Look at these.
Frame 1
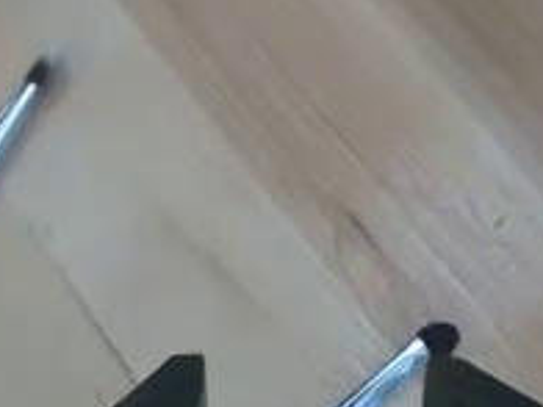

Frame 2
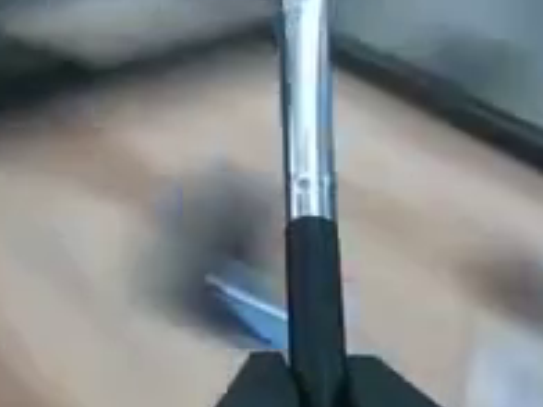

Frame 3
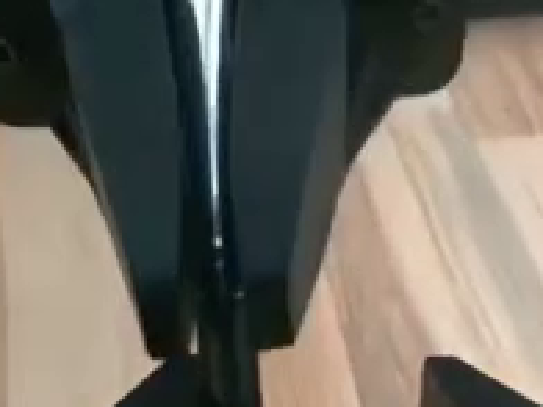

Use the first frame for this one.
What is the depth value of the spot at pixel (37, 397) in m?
About 0.173 meters

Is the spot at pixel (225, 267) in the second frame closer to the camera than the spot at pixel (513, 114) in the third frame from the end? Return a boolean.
False

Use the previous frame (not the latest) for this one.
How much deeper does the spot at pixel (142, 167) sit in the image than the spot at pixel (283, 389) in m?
About 0.469 meters

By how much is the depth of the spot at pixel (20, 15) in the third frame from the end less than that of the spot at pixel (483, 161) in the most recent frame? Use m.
0.233 meters

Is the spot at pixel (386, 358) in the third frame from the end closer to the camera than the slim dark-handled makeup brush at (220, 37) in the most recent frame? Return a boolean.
False

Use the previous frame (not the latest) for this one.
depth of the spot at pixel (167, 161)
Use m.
About 0.570 meters

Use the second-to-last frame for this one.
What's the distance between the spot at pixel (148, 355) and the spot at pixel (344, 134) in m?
About 0.241 meters

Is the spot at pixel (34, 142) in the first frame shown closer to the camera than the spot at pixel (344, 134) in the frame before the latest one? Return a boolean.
True

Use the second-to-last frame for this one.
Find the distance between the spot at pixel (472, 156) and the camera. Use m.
About 0.570 meters

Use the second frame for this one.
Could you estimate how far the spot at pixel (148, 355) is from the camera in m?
About 0.414 meters

